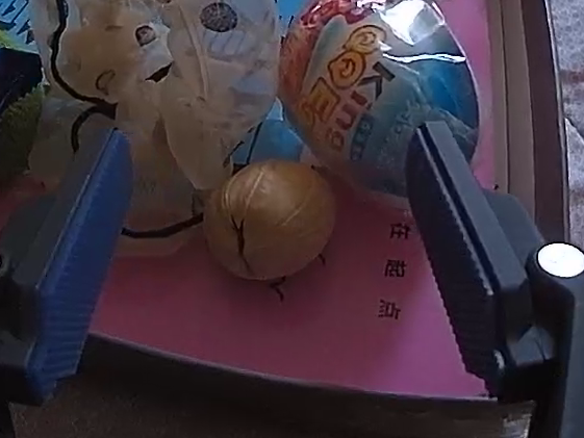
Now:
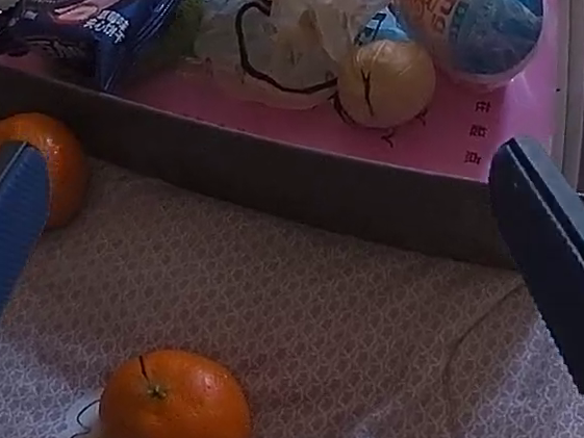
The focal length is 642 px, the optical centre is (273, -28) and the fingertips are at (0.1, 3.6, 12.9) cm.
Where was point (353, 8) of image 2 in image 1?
[218, 122]
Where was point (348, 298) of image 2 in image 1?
out of view
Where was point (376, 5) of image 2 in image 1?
[251, 112]
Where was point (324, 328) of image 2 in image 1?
out of view
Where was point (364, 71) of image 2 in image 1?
[236, 218]
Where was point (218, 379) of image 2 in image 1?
out of view
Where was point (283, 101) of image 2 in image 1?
[137, 248]
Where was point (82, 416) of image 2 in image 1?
out of view
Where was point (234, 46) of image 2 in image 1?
[71, 168]
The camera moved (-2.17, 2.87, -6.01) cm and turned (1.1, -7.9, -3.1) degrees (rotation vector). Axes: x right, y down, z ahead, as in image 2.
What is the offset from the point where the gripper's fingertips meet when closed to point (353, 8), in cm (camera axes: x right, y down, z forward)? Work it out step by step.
Match in image 1: (218, 122)
Lens distortion: small
With the camera's turn undone = (218, 122) rotated by (-1.1, 7.9, 3.1) degrees = (298, 134)
Shift in y = 134 - 8 = 126 px
Pixels from centre = 134 - (-28) = 162 px
Depth = (focal length × move down - pixels from centre × move ahead) / shift = (642 × 2.87 - 162 × (-6.01)) / 126 = (1842.54 - (-973.62)) / 126 = 2816.16 / 126 = 22.4 cm
Right of the camera = (x - centre x) × depth / focal length = (353 - 273) × 22.4 / 642 = 2.8 cm
Down from the camera = (y - centre y) × depth / focal length = (8 - (-28)) × 22.4 / 642 = 1.3 cm
Offset = (right, down, depth) - fingertips = (2.8, 1.3, 22.4) - (0.1, 3.6, 12.9) = (2.7, -2.3, 9.5) cm
Is that point where the fingertips would close? no
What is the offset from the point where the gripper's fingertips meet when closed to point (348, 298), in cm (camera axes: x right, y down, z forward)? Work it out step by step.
Match in image 1: out of view, so can't triangulate
Estimated depth ≈ 16.7 cm
Right of the camera ≈ 2.1 cm
Down from the camera ≈ 9.4 cm
Offset = (right, down, depth) - fingertips = (2.1, 9.4, 16.7) - (0.1, 3.6, 12.9) = (2.0, 5.8, 3.8) cm
Is that point where the fingertips would close? no
